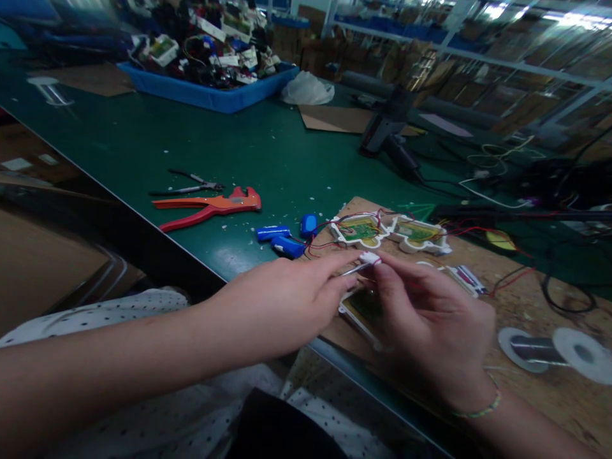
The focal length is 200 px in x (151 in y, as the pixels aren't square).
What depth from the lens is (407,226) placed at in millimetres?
359

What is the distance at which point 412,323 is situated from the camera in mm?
163

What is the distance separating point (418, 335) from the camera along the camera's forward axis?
0.515ft

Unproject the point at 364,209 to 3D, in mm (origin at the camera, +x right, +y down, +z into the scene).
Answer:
(108, -50, 389)

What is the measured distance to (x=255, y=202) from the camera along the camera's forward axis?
34.5cm

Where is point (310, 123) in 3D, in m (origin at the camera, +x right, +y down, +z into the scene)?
(0.010, -0.448, 0.647)

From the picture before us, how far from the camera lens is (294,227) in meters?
0.346

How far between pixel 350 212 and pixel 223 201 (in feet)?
0.747

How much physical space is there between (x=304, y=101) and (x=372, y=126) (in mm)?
406

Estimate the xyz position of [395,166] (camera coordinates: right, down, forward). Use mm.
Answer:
(221, -210, 527)

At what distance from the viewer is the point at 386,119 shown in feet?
1.568

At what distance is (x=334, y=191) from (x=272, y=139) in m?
0.296

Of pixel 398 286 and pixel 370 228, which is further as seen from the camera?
pixel 370 228

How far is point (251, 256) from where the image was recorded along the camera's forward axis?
29.5cm

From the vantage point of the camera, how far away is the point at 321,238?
31.8 cm

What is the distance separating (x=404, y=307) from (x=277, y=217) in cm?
25.5

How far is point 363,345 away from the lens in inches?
8.78

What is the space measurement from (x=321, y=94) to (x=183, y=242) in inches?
34.12

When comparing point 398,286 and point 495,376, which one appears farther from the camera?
point 495,376

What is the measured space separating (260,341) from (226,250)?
8.48 inches
